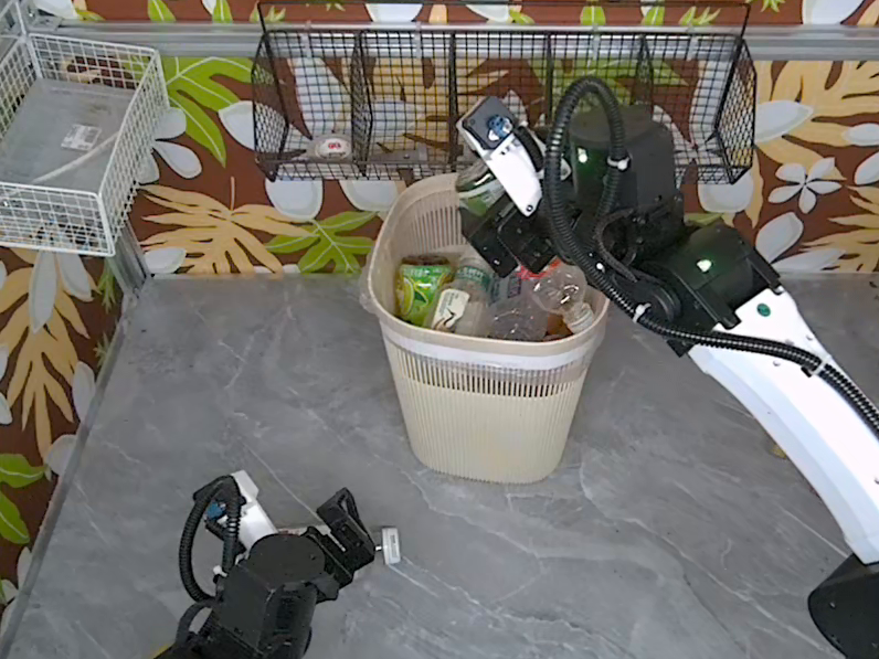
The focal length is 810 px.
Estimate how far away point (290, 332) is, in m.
1.164
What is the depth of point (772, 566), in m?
0.940
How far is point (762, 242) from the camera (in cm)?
121.1
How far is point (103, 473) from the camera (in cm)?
102.0
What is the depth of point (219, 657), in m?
0.607
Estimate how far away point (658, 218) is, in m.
0.550
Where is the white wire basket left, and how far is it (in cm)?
(44, 139), 87.0 cm
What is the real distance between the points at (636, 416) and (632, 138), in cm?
59.6
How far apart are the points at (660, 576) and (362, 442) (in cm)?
40.6
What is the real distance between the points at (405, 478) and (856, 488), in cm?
61.6
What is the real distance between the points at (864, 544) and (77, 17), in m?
0.977
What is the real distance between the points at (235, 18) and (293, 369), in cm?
45.0
